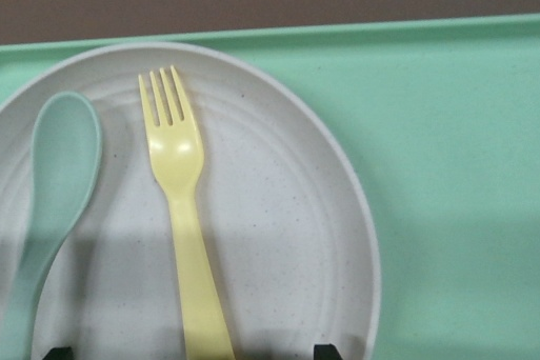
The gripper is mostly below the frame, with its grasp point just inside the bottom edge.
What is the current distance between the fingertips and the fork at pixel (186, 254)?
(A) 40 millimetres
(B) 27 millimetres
(A) 40 millimetres
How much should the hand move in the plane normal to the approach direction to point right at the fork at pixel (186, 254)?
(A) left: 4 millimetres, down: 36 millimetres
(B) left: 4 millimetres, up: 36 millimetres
(B) left: 4 millimetres, up: 36 millimetres
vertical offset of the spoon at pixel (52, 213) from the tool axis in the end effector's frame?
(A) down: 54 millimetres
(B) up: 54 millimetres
(B) up: 54 millimetres
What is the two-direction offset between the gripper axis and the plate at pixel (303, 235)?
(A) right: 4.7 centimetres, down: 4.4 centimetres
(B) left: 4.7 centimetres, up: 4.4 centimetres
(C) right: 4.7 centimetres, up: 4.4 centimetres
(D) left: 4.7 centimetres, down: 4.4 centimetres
(C) right: 4.7 centimetres, up: 4.4 centimetres
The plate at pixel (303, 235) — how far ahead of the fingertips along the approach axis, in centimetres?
1.8 centimetres
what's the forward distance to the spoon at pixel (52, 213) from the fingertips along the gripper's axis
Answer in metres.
0.020 metres
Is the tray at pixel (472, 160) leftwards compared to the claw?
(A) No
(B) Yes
(A) No
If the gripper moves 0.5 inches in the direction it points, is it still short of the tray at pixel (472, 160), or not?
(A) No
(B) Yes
(B) Yes
